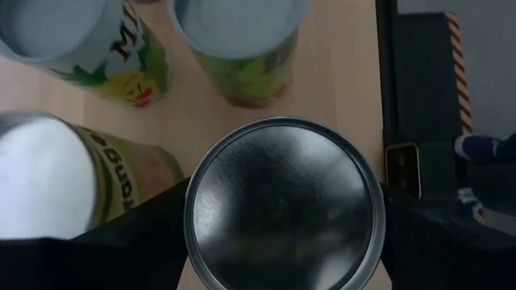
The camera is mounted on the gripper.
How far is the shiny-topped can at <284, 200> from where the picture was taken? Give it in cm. 8.8
